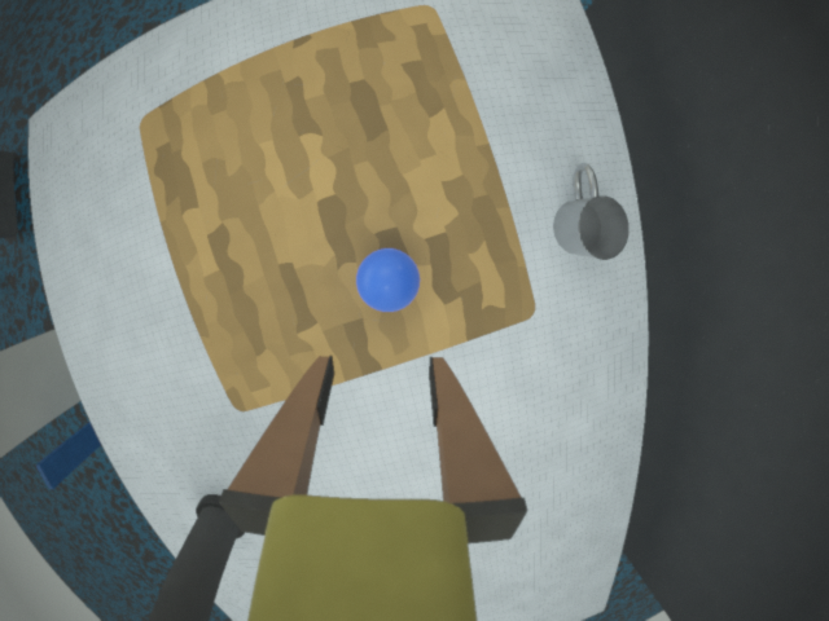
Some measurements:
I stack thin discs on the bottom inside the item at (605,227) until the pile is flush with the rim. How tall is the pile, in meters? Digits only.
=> 0.057
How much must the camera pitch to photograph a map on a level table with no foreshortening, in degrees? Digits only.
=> 13
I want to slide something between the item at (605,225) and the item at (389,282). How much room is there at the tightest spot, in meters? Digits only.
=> 0.175
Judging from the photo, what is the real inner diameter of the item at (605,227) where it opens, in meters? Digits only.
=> 0.069
